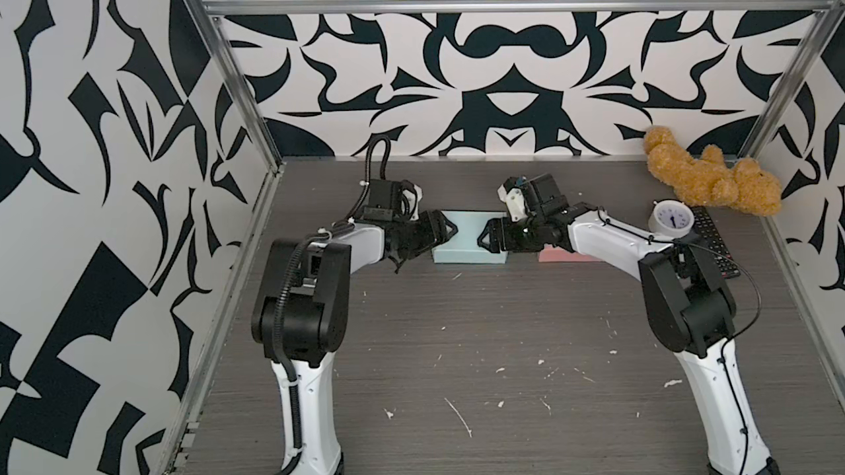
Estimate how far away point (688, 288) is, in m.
0.653
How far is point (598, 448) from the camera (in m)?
0.818
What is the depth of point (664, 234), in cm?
107.8
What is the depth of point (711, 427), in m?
0.666
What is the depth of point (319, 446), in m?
0.627
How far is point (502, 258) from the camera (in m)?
1.039
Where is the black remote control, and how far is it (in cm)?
(723, 265), 103.6 cm
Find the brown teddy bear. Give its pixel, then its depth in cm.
(707, 179), 108.8 cm
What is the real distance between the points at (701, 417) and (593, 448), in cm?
21.2
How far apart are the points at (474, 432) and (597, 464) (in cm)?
20.5
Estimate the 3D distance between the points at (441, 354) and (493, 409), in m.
0.137
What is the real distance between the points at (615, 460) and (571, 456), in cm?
7.1
